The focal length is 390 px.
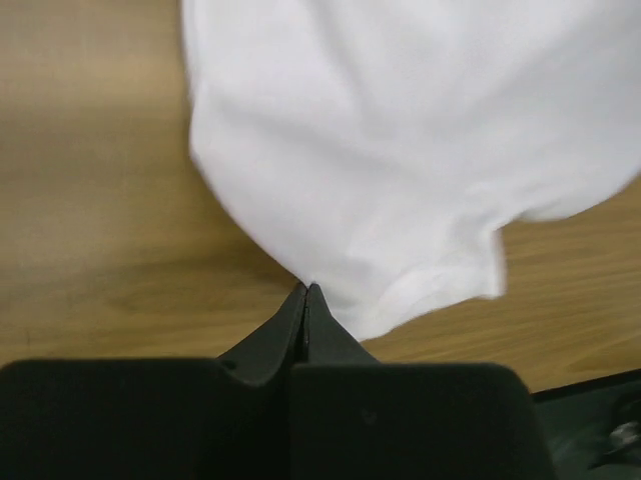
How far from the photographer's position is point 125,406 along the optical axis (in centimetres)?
3.1

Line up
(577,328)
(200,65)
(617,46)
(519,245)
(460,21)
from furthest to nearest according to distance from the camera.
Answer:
1. (577,328)
2. (519,245)
3. (617,46)
4. (460,21)
5. (200,65)

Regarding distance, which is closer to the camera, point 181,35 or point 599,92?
point 181,35

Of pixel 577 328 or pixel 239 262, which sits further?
pixel 577 328

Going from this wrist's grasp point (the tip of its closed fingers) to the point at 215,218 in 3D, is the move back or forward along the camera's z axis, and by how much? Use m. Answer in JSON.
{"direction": "forward", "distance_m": 0.048}

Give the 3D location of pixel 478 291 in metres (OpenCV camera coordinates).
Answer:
(0.101, 0.031, 0.255)

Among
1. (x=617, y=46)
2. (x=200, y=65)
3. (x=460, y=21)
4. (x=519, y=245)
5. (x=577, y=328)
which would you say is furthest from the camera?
(x=577, y=328)

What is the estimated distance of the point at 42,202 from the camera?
171mm

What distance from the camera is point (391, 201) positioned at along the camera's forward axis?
0.213 m

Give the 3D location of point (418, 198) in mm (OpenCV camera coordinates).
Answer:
(53, -26, 218)

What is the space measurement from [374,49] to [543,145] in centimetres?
12.5

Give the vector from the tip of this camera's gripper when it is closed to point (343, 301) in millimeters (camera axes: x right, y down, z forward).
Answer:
(18, 13, 73)

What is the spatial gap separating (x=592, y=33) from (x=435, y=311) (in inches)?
7.05

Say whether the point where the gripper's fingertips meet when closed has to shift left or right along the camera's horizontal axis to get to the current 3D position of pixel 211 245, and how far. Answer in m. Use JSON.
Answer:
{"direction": "left", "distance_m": 0.051}

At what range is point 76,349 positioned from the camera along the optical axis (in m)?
0.193

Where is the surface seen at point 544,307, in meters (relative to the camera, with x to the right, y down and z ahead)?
(0.166, 0.047, 0.292)

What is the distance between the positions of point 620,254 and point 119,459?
0.370 meters

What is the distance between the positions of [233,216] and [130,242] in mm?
51

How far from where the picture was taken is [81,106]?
0.546ft

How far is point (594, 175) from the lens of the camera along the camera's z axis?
0.247 meters

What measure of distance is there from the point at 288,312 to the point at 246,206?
9.0cm

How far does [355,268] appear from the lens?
21.9 centimetres

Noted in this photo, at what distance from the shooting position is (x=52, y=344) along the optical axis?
18.9cm

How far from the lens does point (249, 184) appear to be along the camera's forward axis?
185 mm

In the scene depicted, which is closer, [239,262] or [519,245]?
[239,262]

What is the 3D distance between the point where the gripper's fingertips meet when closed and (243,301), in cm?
7.6
